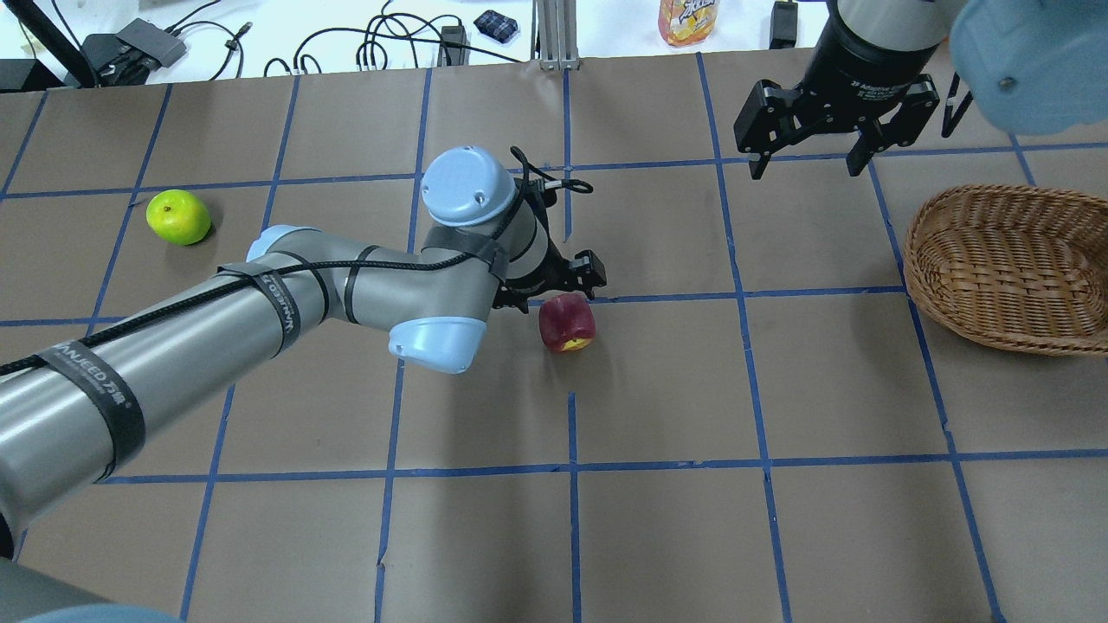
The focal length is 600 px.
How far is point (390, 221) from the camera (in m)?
0.954
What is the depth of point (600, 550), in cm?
74.1
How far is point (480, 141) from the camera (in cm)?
101.8
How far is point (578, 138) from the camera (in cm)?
100.2
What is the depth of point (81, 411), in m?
0.323
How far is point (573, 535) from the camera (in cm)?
75.0
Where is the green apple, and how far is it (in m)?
(177, 216), 0.905 m
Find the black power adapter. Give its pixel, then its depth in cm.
(784, 16), 114.2 cm
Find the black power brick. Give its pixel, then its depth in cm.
(452, 34), 121.2 cm
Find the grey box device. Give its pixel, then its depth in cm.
(130, 56), 122.9 cm
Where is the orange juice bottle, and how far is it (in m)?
(681, 22), 1.136 m
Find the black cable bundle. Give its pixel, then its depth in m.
(402, 31), 1.226 m
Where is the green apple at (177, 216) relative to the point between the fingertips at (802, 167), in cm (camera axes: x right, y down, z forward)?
-80.0, -0.6, 33.6
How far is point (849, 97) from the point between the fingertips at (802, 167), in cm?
13.5
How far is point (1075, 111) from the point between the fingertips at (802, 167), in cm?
29.7
